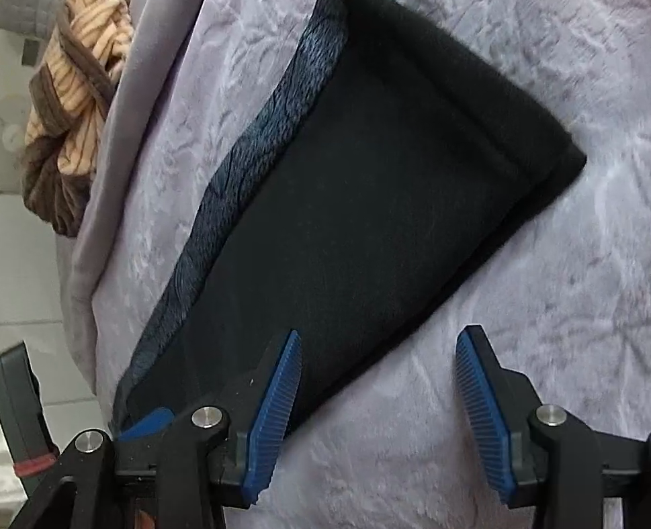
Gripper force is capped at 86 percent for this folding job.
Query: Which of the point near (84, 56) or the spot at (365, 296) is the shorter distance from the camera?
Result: the spot at (365, 296)
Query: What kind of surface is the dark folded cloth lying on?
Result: It's lying on a soft, plush light grey-purple blanket.
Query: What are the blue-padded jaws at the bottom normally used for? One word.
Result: Gripping
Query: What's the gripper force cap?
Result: 86 percent
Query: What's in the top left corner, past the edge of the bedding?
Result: It's a bunched-up tan and brown striped fabric item.
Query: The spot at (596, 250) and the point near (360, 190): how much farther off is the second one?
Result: 0.065 meters
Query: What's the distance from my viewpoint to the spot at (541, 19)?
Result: 0.109 meters
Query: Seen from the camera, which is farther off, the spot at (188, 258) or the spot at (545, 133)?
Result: the spot at (188, 258)
